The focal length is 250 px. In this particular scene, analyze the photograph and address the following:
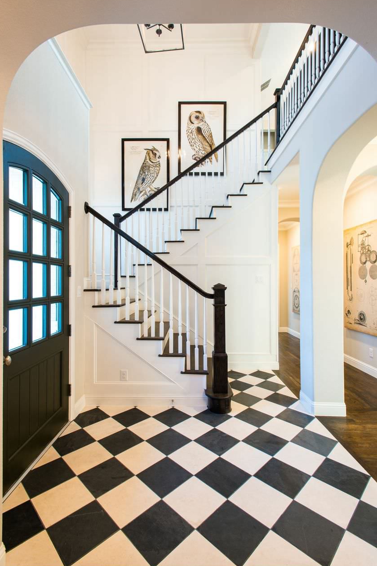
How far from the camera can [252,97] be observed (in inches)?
168

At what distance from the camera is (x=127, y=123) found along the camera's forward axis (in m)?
4.28

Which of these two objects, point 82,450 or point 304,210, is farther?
point 304,210

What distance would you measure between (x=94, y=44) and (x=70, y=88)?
300 cm

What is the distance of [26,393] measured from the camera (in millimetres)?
1681

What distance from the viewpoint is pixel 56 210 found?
213cm

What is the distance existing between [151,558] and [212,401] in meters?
1.36

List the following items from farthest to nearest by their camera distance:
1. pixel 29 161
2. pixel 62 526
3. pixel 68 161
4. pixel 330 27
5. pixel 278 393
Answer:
pixel 278 393 > pixel 68 161 > pixel 29 161 > pixel 62 526 > pixel 330 27

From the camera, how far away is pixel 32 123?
1.72m

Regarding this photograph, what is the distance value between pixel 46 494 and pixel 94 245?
206 cm

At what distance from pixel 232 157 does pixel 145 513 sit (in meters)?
4.42

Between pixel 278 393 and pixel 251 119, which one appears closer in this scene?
pixel 278 393

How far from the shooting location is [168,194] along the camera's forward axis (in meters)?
4.15

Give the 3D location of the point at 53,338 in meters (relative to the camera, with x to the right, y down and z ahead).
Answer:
(-1.11, 0.46, 2.04)

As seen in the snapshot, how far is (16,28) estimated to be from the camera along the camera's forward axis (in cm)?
99

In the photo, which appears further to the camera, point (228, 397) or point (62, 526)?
point (228, 397)

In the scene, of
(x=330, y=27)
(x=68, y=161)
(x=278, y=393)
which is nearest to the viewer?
(x=330, y=27)

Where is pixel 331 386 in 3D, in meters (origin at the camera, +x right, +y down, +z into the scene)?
(1.37, 0.99, 2.39)

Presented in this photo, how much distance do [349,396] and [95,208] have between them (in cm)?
460

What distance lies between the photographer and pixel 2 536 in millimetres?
1159

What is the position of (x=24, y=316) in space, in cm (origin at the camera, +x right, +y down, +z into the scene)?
(-111, 23, 168)

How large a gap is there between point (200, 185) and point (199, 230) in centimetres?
75

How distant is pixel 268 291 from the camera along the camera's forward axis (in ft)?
12.1
